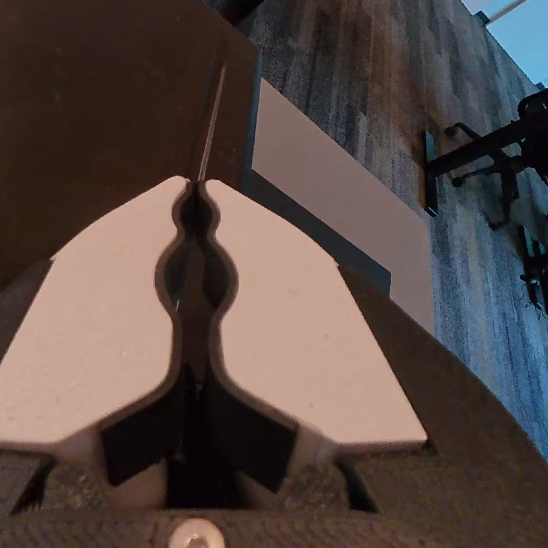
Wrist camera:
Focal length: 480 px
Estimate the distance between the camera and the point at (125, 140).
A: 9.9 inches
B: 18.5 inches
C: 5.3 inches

C

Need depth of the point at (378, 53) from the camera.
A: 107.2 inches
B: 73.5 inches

A

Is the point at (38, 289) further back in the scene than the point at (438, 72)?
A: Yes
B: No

B

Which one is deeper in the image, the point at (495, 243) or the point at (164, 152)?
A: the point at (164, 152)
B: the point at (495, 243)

B

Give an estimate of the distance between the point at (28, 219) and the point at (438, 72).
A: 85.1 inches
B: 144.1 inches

B

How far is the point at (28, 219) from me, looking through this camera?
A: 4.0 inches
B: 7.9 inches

A

